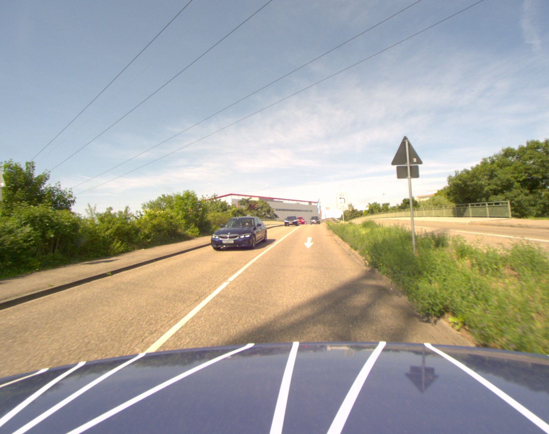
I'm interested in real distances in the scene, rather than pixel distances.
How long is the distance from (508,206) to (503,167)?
4.45m

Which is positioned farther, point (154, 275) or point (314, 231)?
point (314, 231)

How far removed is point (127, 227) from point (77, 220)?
240 centimetres

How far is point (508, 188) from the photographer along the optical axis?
807 inches

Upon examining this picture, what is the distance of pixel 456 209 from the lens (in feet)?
75.5

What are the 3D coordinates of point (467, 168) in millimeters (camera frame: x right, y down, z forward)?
(16155, -3995, 19955)

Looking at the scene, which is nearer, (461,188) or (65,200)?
(65,200)

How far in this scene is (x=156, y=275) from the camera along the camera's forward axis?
25.0ft

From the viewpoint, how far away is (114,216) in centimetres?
1286

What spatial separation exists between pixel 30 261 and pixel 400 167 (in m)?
11.0

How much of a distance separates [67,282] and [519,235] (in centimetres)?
1532

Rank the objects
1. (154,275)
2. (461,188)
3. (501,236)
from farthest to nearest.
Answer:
(461,188) > (501,236) > (154,275)

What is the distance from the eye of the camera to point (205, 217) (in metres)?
20.5

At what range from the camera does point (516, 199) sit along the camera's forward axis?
17.3 meters

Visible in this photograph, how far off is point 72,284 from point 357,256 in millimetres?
7656

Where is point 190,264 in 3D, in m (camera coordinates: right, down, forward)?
(-2.80, 1.62, 9.02)

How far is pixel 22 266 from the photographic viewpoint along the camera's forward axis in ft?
26.3

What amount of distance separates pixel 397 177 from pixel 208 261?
6.74 m

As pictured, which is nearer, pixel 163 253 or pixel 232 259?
pixel 232 259

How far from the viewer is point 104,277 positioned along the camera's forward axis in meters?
7.31

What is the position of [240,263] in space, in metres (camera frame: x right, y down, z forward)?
(-1.09, 1.58, 8.80)

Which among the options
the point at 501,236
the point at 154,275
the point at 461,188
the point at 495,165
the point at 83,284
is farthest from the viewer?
the point at 461,188

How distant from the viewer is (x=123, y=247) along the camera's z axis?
39.2ft
